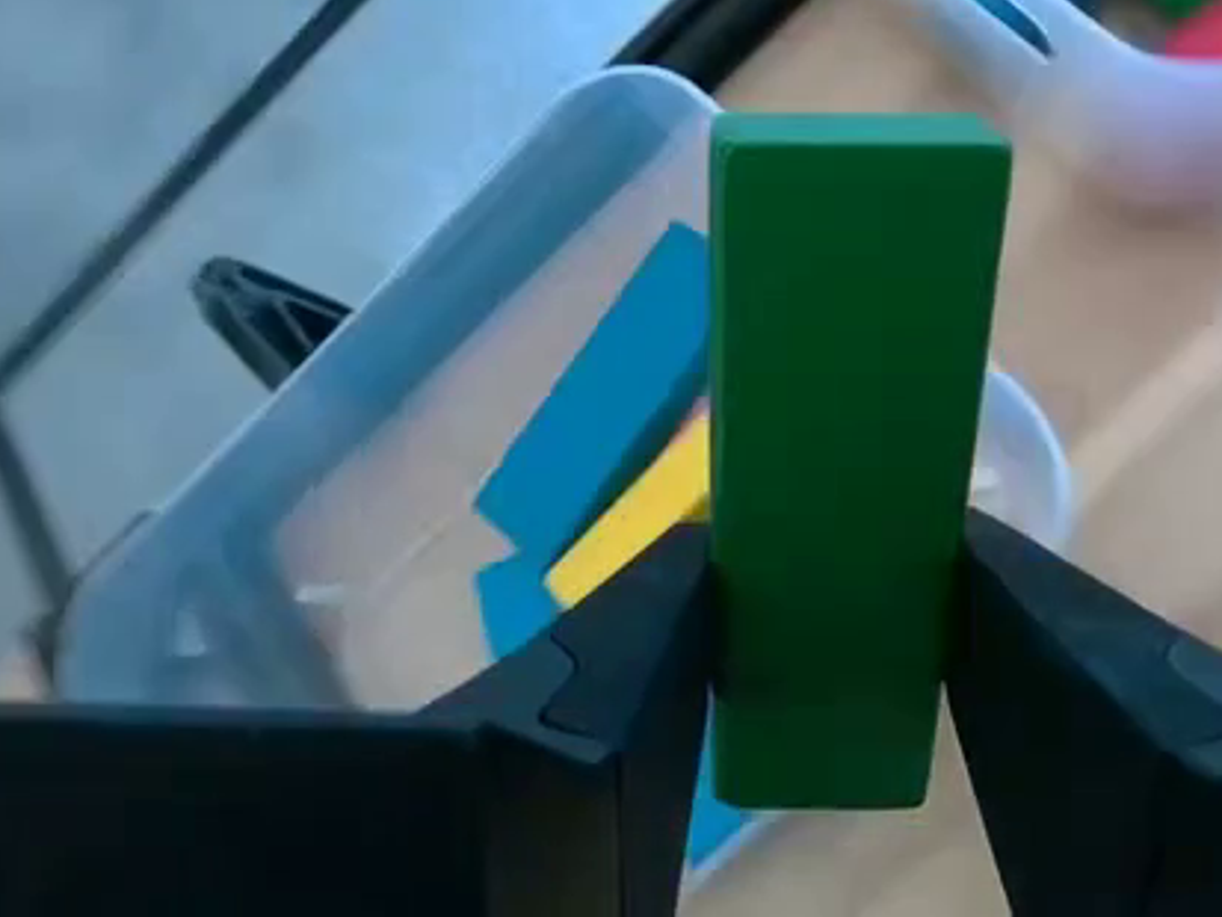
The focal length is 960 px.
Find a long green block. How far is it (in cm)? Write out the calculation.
Position in the image: (856, 415)
Edges: (711, 461), (971, 461)
Size in the image = 971 − 711 = 260 px
Actual size ≈ 2.4 cm
Distance from the camera = focal length × actual size / size in the image = 960 × 2.4 / 260 = 8.9 cm
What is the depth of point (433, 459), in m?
0.294
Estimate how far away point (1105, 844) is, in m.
0.067
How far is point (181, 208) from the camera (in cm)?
161.7
